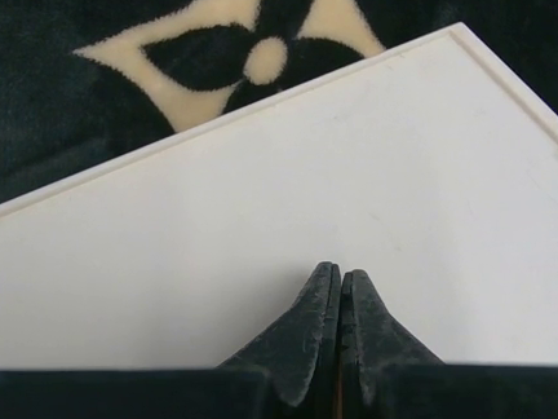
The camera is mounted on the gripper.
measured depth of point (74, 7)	24.6 cm
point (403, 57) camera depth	21.5 cm
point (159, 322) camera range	14.9 cm
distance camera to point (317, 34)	26.8 cm
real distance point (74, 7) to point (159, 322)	16.0 cm
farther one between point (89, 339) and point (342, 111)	point (342, 111)
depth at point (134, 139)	26.7 cm
